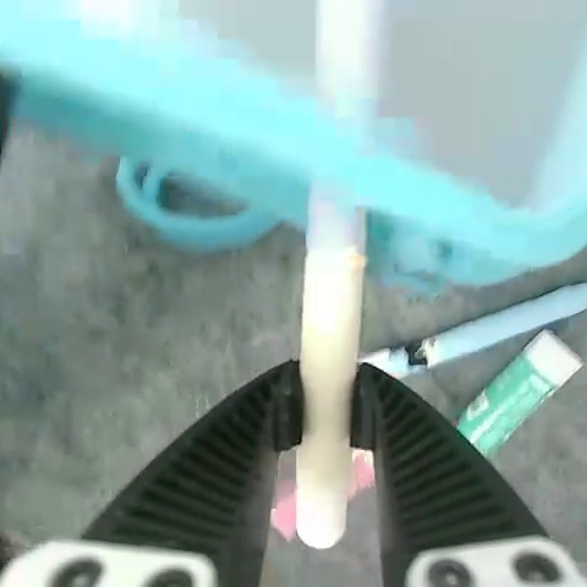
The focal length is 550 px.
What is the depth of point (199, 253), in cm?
21.0
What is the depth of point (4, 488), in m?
0.24
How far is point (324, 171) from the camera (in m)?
0.12
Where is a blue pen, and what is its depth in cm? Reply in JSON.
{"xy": [514, 321], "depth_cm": 21.6}
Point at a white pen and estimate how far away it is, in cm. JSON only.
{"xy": [329, 306], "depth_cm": 12.8}
